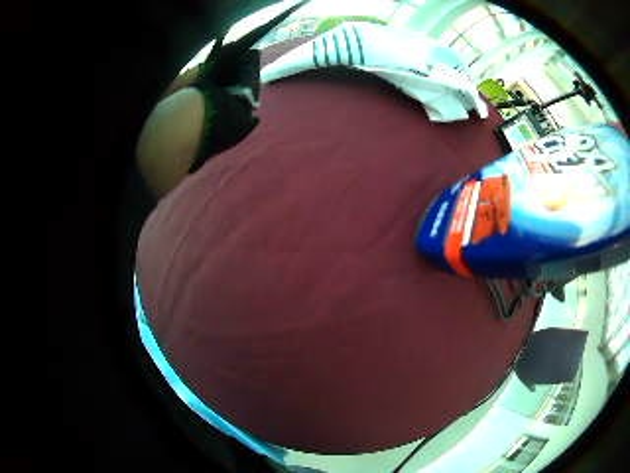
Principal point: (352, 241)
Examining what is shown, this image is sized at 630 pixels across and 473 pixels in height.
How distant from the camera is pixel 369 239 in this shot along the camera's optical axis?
93mm

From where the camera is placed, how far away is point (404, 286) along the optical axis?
9.7 cm

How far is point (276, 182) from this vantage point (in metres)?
0.087

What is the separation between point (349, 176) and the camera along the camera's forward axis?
0.097 meters

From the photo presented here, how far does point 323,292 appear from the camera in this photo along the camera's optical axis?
85 millimetres

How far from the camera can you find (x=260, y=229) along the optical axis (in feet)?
0.267

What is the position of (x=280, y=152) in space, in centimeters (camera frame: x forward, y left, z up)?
(9.0, 5.2, 6.4)

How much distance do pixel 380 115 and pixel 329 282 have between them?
0.159 meters

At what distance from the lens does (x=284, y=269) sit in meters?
0.081

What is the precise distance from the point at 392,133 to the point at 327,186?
0.084 m

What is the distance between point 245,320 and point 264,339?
1.7cm

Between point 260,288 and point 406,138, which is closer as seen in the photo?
point 260,288

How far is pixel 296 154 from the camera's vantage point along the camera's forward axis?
0.092 m

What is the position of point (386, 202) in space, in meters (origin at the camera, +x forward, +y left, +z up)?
(0.098, -0.023, 0.027)

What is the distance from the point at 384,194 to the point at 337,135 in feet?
0.203

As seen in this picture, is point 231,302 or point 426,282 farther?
point 426,282

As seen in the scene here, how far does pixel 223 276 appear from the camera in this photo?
2.84 inches

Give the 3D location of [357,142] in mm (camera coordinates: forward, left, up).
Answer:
(103, -4, 78)

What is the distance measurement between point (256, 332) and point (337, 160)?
127 mm

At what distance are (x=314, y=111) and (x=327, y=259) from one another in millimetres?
132
